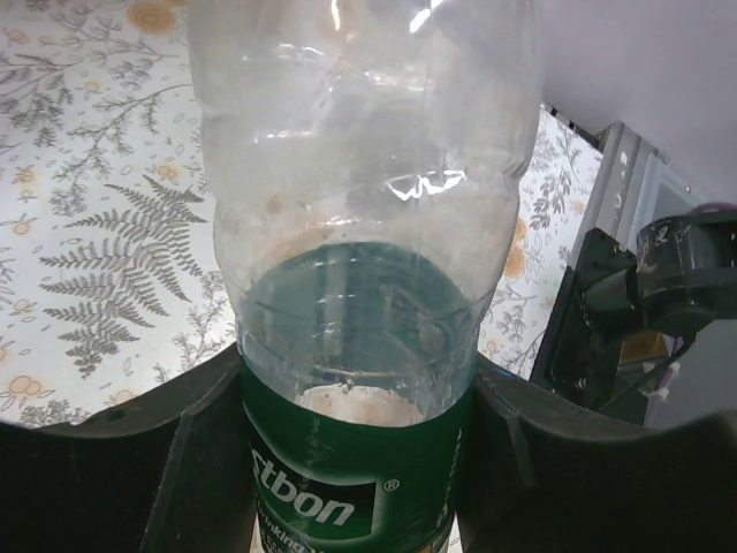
The z-distance from the camera to the surface at column 134, row 408 is 0.08 m.
The surface at column 556, row 138 appears at a camera distance of 0.54 m.
The depth of the surface at column 555, row 54 is 0.56 m.
The surface at column 188, row 151 is at a depth of 0.37 m.
Taking the surface at column 696, row 530 as the reference, the surface at column 533, row 372 is farther away by 0.37 m.
Looking through the camera, the surface at column 55, row 393 is about 0.28 m away.
